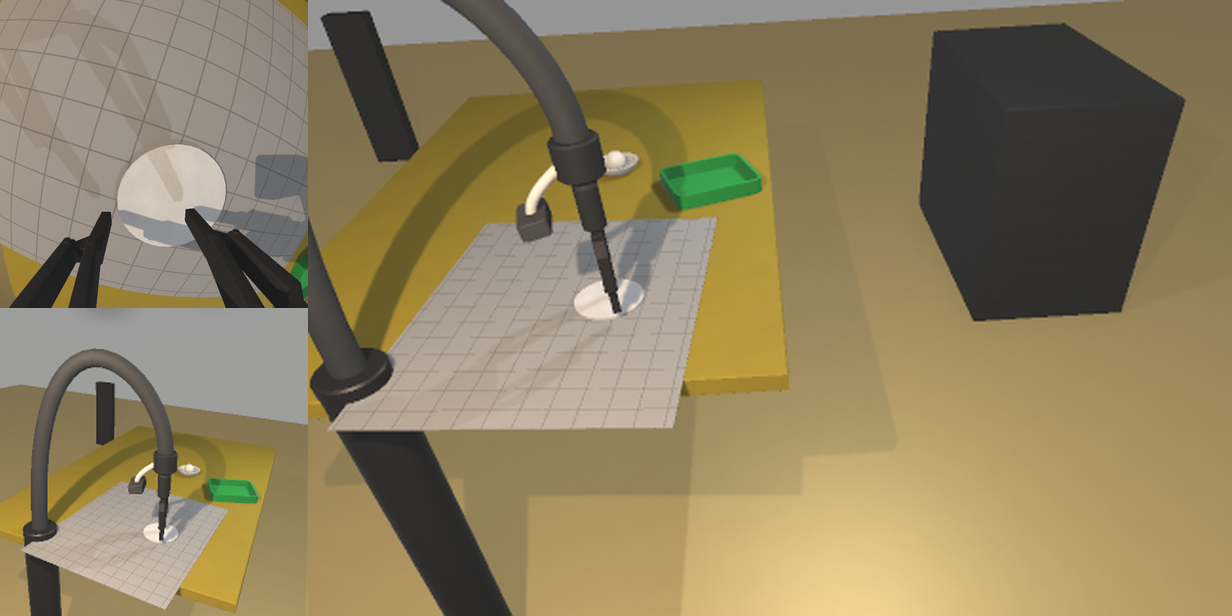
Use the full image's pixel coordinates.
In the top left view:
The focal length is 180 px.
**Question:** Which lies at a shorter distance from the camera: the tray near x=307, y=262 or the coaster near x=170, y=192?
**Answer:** Closer: the coaster

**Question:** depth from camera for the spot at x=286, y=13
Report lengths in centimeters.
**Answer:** It's about 14.2 centimeters away.

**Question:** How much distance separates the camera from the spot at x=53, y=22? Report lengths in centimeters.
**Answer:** 12.0 centimeters, roughly.

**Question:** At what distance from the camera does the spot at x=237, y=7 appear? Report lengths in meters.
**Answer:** Around 0.136 meters.

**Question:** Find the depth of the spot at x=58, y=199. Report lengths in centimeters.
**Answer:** Looks like 14.7 centimeters.

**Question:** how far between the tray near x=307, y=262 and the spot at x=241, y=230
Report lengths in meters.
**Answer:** I get 0.198 meters.

